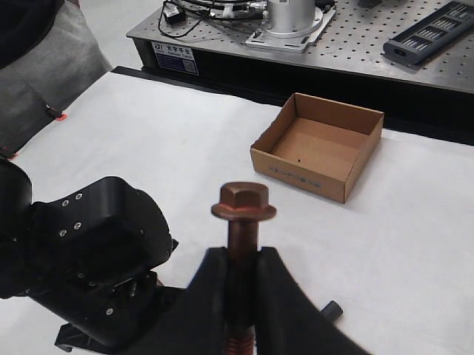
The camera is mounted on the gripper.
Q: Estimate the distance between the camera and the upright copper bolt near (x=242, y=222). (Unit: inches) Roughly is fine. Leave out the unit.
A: 4
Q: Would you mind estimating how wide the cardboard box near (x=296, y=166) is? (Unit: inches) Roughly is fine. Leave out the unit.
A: 6
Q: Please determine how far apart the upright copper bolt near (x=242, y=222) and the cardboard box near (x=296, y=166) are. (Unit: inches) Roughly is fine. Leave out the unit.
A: 16
